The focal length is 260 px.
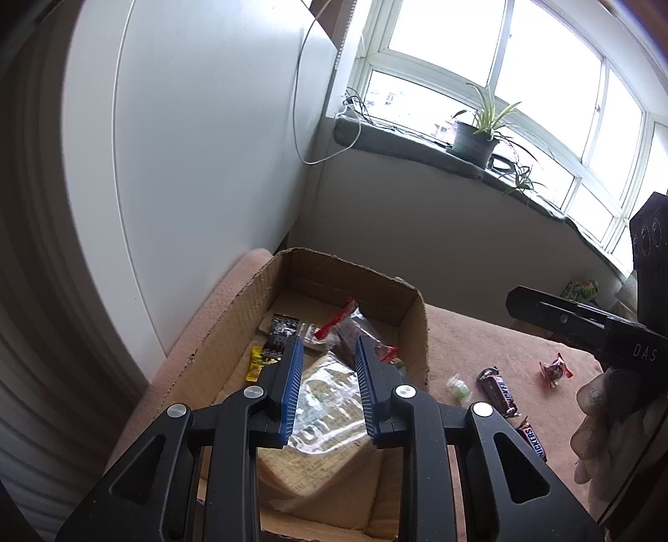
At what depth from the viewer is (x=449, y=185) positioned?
2.087ft

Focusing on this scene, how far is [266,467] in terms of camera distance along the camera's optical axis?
0.418 ft

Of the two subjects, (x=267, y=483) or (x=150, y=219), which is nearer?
(x=267, y=483)

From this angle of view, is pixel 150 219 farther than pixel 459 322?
No

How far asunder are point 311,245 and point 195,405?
70.5 centimetres

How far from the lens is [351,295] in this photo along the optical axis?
0.308 m

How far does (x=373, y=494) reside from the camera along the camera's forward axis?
0.149 meters

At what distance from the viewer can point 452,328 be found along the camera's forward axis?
334 millimetres

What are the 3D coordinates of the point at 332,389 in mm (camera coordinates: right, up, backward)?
(3, -87, -185)

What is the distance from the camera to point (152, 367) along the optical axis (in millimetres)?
183

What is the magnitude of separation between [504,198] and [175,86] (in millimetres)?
814

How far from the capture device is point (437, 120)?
45.02 inches

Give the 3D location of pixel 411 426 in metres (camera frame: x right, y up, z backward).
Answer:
(0.024, -0.043, -0.062)

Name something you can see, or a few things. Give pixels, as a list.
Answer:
- brown candy bar (532,438)

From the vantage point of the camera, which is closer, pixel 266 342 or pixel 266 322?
pixel 266 342

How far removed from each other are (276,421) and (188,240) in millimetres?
210

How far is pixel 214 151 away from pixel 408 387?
251mm

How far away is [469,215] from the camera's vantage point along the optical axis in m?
0.672
